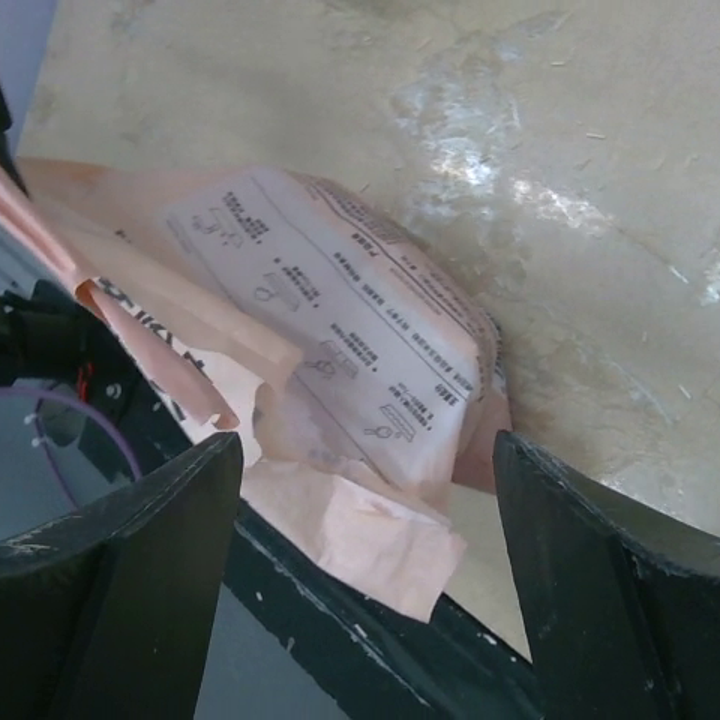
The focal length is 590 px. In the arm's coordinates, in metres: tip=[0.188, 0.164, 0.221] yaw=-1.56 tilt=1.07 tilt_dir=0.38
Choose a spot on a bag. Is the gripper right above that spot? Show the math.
Bag: pixel (359, 353)
Going straight down, the gripper lands at: (580, 429)
Error right in the picture ≈ -0.069 m
Error up in the picture ≈ 0.035 m
Picture right, in the arm's axes = (cos(yaw), sin(yaw)) = (cos(-1.56), sin(-1.56)) = (0.011, -1.000)
Picture up, in the arm's axes = (-sin(yaw), cos(yaw)) = (1.000, 0.011)
Move = error right × picture right + error up × picture up = -0.069 × (0.011, -1.000) + 0.035 × (1.000, 0.011) = (0.034, 0.069) m
Target = tip + move = (0.188, 0.164) + (0.034, 0.069) = (0.222, 0.233) m
Length of the move = √(0.034² + 0.069²) = 0.077 m
Lined up (within 0.02 m)? 0.077 ≥ 0.02, so no
